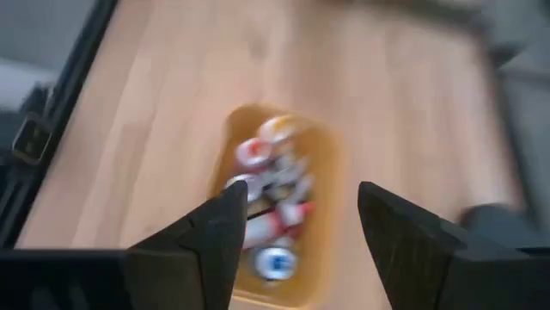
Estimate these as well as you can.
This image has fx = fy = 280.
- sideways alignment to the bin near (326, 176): Right: 55 mm.
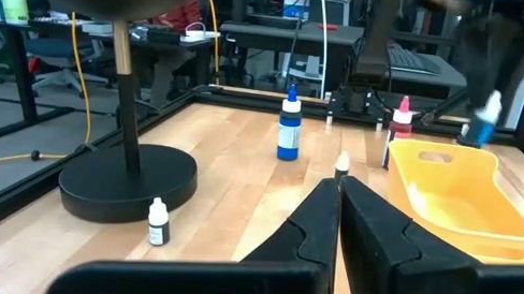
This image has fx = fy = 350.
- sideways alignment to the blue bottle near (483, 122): Right: 148 mm.
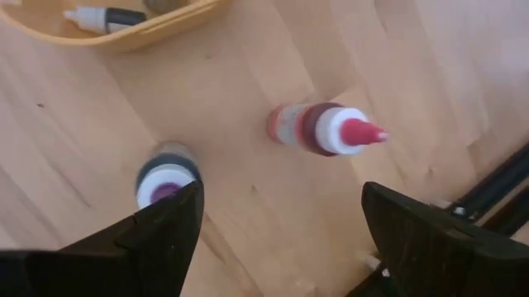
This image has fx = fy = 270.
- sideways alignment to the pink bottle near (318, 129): Right: 22 mm.
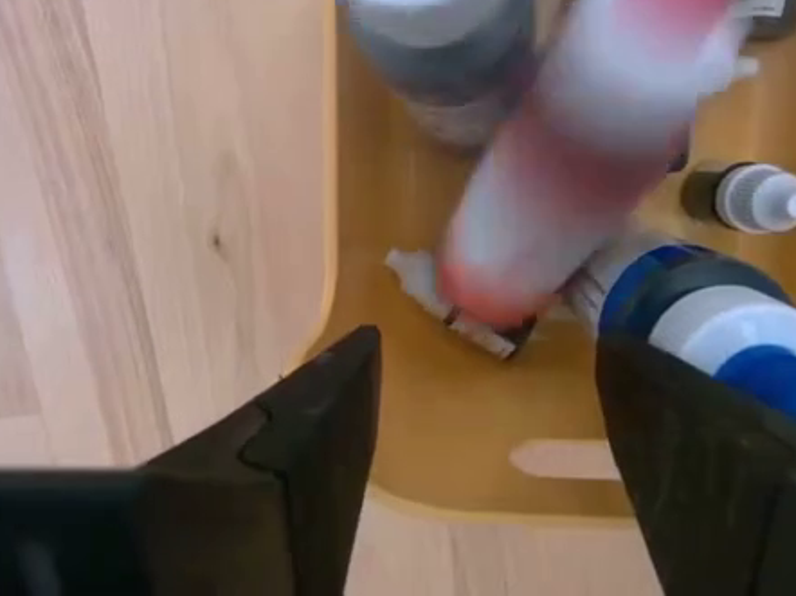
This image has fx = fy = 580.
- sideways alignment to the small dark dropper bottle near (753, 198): Right: 70 mm.
